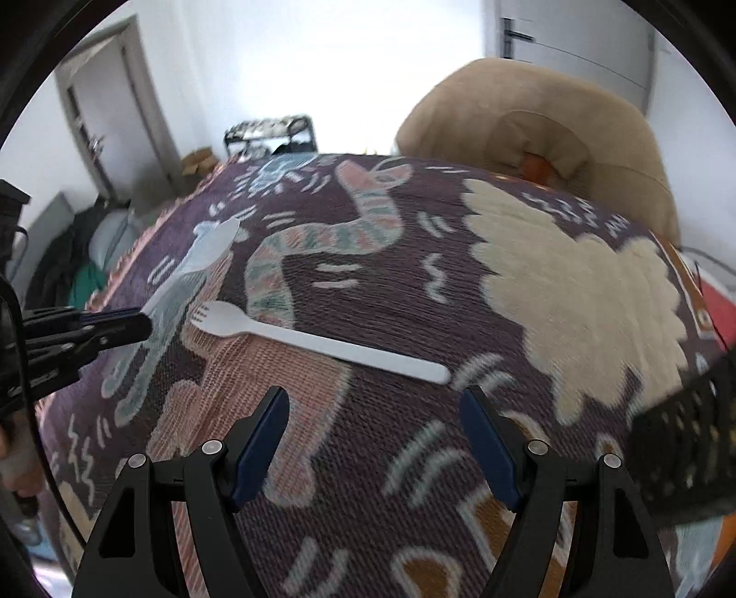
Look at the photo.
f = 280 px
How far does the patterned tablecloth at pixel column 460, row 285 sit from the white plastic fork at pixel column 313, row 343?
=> About 10.7 cm, straight-line.
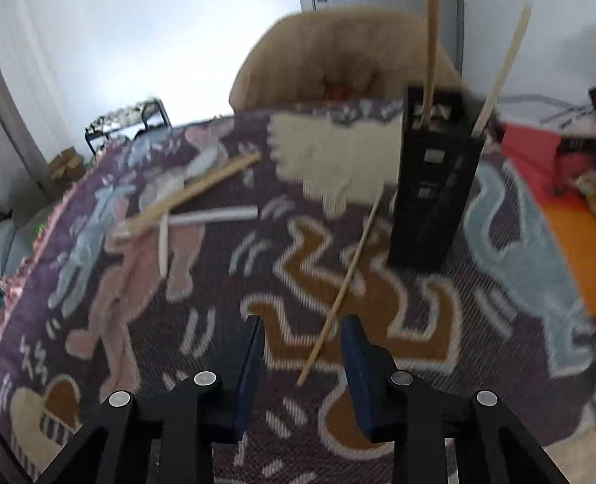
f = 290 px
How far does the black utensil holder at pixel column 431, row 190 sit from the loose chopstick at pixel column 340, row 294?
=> About 10.2 cm, straight-line.
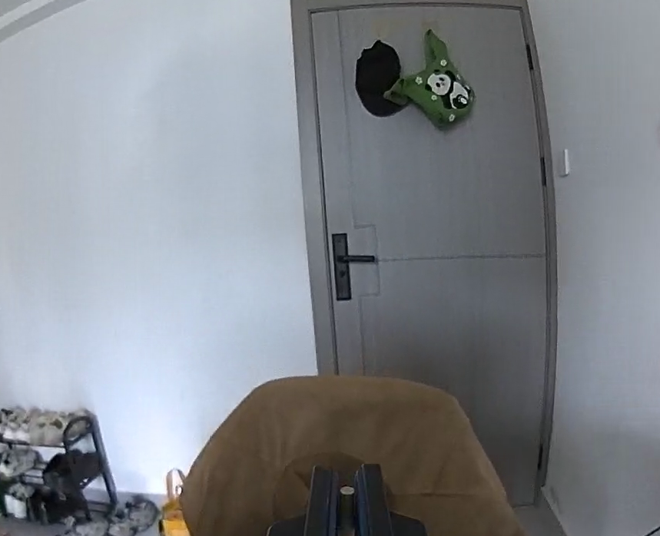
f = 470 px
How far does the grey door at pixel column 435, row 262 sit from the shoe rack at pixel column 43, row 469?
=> About 189.8 cm, straight-line.
